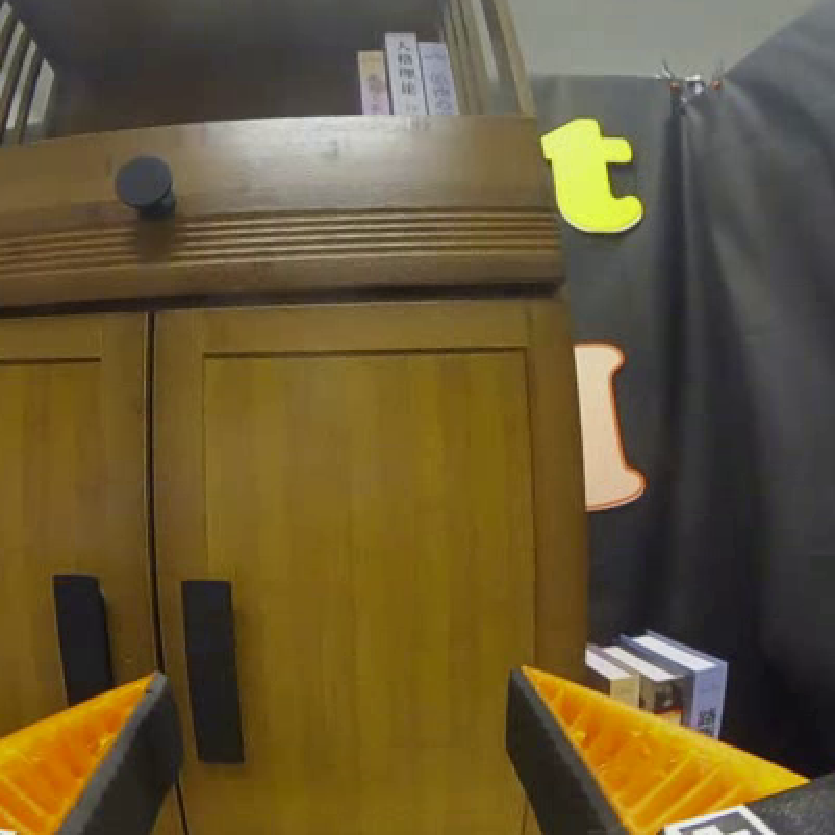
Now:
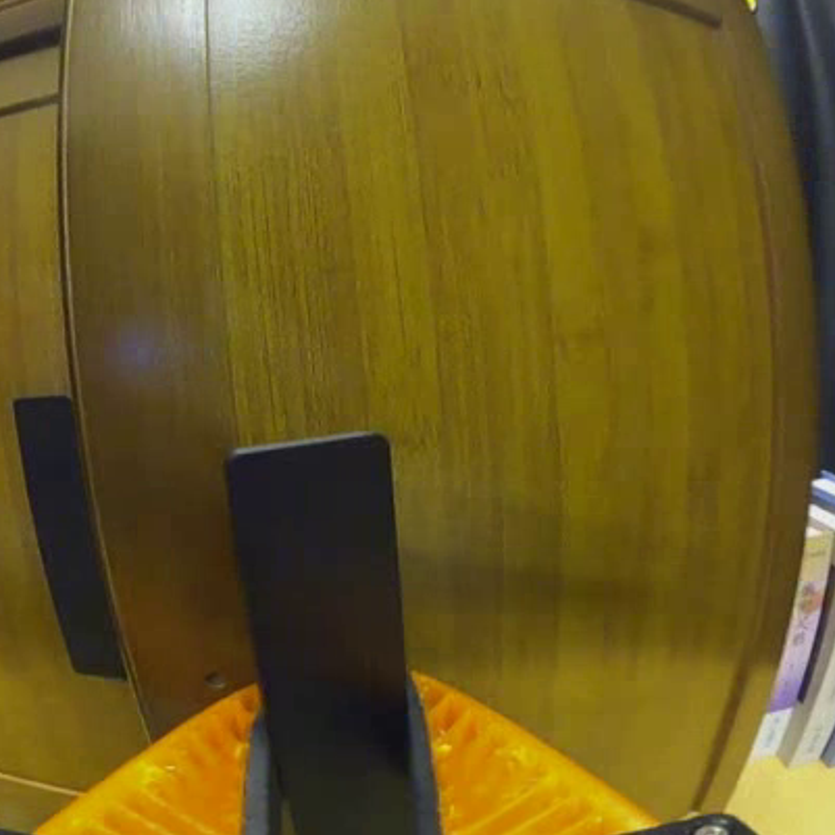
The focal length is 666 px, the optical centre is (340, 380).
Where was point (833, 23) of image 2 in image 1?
[710, 227]
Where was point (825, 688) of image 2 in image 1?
hidden
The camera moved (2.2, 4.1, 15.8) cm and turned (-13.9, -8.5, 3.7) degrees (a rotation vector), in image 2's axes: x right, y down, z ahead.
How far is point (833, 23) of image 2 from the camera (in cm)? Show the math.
In image 1: (710, 227)
Lens distortion: too large to triangulate
Depth ~ 67.7 cm
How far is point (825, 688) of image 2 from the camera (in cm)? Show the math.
In image 1: hidden, so can't triangulate
Depth ~ 35.0 cm
